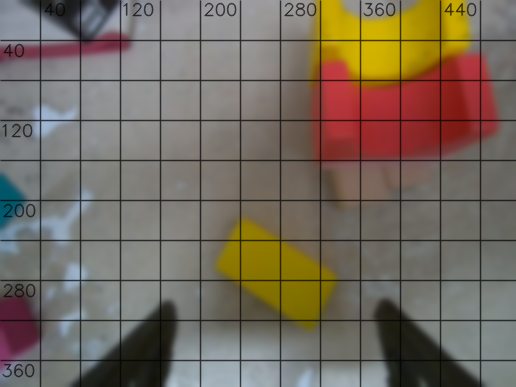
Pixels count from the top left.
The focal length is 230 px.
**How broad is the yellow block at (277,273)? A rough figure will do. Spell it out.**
One inch.

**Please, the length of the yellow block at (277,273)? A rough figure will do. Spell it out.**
Two inches.

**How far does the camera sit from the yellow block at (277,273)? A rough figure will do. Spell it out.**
Five inches.

